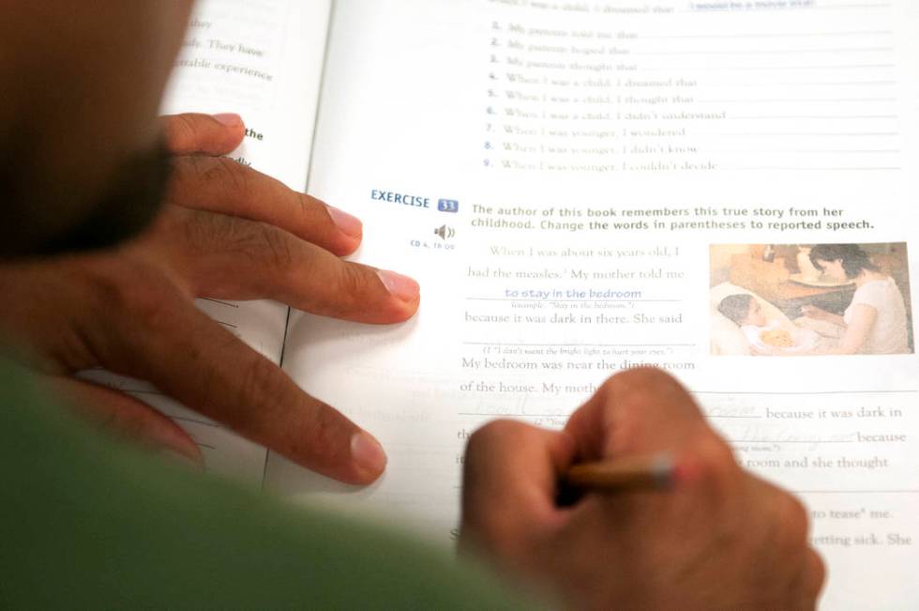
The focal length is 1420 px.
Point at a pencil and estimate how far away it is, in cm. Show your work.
Pixel: (624, 474)
Endpoints: (563, 478), (675, 470)
Size in pixels = √((675 − 563)² + (478 − 470)²) = 112 px
True size ≈ 3.8 cm
Depth = focal length × true size / size in pixels = 1420 × 3.8 / 112 = 48.2 cm
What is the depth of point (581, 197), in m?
0.685
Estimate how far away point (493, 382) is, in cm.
64.0
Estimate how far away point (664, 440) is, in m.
0.498
